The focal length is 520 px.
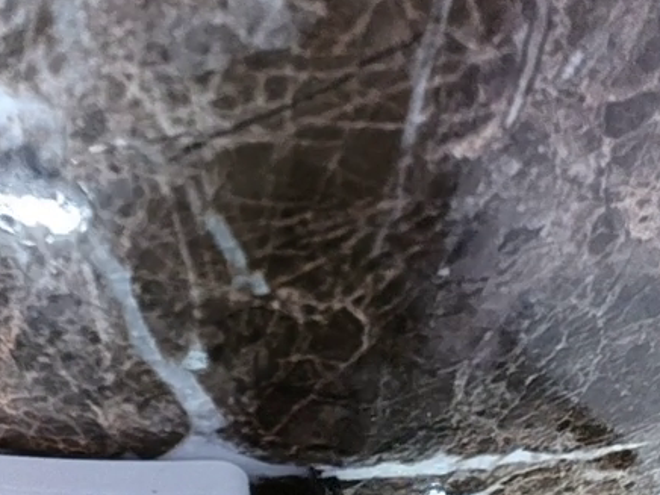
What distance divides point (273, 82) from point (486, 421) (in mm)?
71

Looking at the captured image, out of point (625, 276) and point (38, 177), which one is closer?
point (38, 177)

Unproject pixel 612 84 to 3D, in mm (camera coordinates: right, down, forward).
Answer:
(41, -24, 65)

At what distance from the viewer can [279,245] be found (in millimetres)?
68

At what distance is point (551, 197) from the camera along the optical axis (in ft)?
0.235

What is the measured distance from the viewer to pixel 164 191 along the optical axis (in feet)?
0.206

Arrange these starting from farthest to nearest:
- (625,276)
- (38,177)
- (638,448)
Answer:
(638,448)
(625,276)
(38,177)

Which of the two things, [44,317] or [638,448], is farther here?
[638,448]

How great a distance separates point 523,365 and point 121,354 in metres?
0.067

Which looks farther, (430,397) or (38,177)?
(430,397)

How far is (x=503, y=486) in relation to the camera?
102 mm

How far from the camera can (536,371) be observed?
3.42 inches

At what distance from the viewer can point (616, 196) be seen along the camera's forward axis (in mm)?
73

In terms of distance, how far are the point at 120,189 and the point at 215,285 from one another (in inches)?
0.72

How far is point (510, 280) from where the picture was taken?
0.253ft

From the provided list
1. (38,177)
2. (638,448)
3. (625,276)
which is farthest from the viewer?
(638,448)

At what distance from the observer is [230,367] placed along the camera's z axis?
0.076 metres

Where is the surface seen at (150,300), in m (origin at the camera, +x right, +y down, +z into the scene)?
(-0.025, 0.007, 0.069)

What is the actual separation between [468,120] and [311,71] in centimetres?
2.1

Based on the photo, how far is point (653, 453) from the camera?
11.0 cm

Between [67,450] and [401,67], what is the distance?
0.272 ft

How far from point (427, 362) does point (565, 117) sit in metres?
0.043

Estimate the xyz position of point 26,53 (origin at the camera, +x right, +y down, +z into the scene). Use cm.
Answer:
(-3.6, -2.3, 5.2)
